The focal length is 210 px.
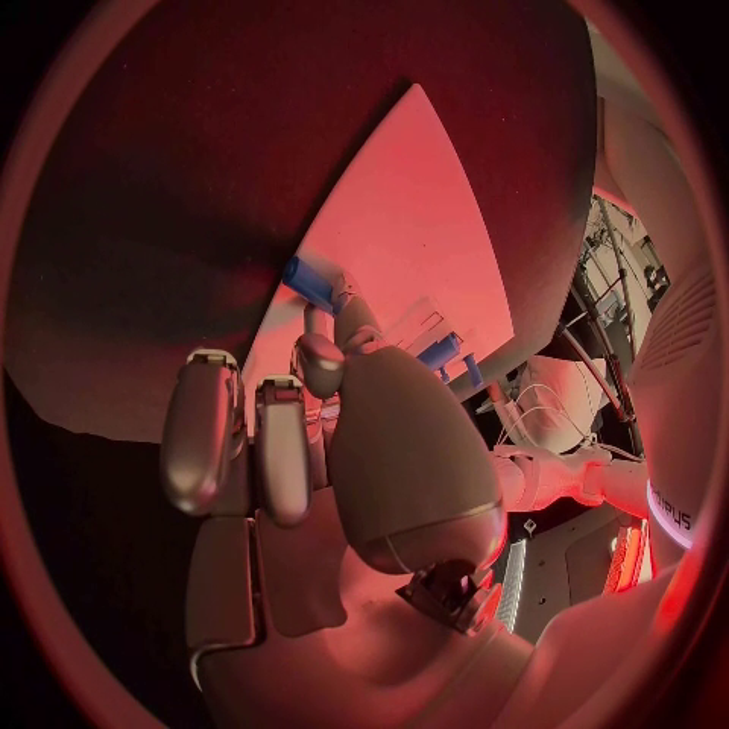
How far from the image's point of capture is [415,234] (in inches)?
4.49

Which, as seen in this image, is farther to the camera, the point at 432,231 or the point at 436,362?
the point at 436,362

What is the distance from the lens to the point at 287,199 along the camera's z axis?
0.08m

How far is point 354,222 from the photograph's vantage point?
9.8 cm

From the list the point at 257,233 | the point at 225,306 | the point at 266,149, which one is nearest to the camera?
the point at 266,149

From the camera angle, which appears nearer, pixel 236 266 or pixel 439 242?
pixel 236 266

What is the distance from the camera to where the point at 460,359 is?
0.982ft

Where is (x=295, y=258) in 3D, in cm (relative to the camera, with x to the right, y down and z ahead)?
(-3.5, -4.6, 10.3)

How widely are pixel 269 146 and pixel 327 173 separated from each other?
29 millimetres

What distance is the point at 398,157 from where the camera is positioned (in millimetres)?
77

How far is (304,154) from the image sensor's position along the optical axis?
0.229 ft

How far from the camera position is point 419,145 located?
0.242 feet

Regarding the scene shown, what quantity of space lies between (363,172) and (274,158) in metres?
0.04

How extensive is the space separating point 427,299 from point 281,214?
0.416 feet

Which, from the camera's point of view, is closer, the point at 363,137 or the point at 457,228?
the point at 363,137

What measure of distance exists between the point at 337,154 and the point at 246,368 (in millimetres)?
152

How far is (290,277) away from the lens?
10.4 cm

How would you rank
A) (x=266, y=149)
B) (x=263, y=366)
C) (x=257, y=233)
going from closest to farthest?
(x=266, y=149), (x=257, y=233), (x=263, y=366)

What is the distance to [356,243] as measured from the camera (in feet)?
0.36

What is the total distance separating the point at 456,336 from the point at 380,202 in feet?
0.46

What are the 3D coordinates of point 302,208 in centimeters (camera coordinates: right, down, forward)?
(-2.8, -6.2, 8.9)

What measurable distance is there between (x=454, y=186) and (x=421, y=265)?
0.05 m

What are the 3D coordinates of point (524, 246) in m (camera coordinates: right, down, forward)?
(0.161, -0.091, 0.148)
